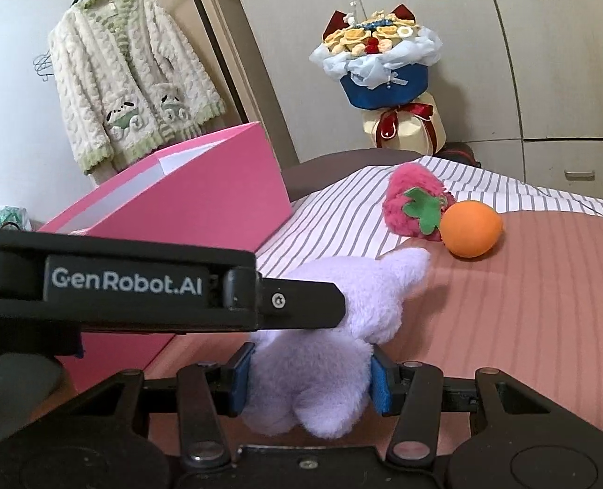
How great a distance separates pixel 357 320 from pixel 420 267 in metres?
0.05

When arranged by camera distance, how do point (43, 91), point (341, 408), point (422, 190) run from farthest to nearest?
point (43, 91) > point (422, 190) > point (341, 408)

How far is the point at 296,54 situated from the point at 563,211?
0.91 metres

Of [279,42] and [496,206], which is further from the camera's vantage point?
[279,42]

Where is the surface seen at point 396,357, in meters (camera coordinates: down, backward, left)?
(0.062, -0.181, -0.053)

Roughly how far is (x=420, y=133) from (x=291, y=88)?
1.554 feet

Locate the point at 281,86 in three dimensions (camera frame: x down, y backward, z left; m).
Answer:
(-0.498, -1.016, 0.062)

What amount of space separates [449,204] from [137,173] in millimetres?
389

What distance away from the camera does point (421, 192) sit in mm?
244

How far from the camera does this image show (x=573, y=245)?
20.4 centimetres

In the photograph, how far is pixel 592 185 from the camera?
743 mm

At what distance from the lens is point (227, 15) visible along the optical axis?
106.7cm

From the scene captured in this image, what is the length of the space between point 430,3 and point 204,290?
96.1 cm

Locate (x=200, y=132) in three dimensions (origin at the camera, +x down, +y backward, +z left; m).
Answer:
(-0.409, -1.186, 0.365)

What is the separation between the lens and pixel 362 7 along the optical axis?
2.558 feet

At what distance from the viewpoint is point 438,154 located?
777 millimetres

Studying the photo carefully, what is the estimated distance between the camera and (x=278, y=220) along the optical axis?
37.1cm

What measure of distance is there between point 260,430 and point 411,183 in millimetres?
200

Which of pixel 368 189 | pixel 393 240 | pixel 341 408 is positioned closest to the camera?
pixel 341 408

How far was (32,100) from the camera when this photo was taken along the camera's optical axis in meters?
1.14

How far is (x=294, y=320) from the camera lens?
11.6 cm

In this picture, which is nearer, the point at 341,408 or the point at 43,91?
the point at 341,408

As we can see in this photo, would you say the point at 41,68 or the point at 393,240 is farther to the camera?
the point at 41,68
